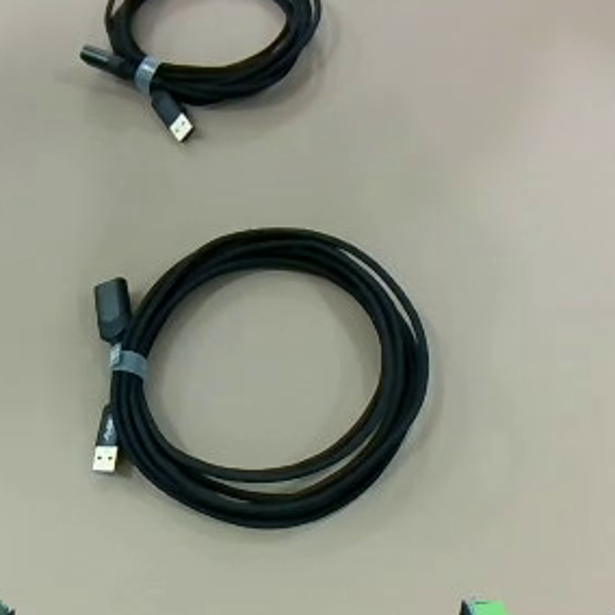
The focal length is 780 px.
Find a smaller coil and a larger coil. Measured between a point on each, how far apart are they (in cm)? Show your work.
Smaller coil: pixel (208, 22), depth ≈ 46.1 cm
Larger coil: pixel (265, 382), depth ≈ 38.7 cm
Offset across the image ≈ 23.8 cm
Depth offset = 46.1 − 38.7 = 7.4 cm
Distance = √(offset across the image² + depth offset²) = √(23.8² + 7.4²) = 24.9 cm
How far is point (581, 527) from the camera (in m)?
0.349
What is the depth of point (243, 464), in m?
0.375
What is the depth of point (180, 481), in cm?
36.4
